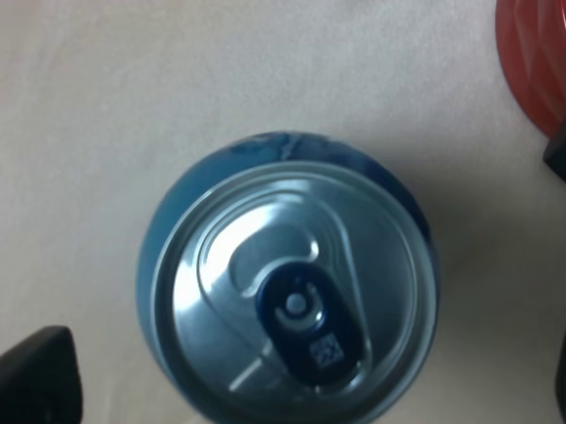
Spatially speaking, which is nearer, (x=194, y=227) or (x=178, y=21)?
(x=194, y=227)

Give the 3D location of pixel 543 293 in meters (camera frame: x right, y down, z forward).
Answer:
(0.127, 0.040, 0.289)

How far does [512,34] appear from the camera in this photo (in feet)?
0.849

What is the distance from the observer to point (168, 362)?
11.7 cm

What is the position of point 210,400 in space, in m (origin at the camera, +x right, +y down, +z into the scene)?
(-0.014, 0.037, 0.118)

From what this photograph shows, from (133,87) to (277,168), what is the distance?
182 millimetres

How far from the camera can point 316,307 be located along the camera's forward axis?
0.115 metres

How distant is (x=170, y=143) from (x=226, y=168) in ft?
0.553

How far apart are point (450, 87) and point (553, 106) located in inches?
2.02

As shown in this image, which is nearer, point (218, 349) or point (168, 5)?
point (218, 349)

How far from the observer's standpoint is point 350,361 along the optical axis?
116 millimetres

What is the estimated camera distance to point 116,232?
0.277 metres

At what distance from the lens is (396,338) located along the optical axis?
0.386ft

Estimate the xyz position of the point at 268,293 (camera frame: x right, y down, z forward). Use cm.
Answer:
(-0.3, 1.6, 11.4)

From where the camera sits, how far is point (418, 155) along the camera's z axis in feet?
0.928

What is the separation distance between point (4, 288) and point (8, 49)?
10.9 cm

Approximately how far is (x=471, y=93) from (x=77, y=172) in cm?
18.9

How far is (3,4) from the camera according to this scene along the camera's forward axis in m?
0.270

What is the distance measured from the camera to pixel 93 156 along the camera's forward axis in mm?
275

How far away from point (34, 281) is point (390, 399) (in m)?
0.209
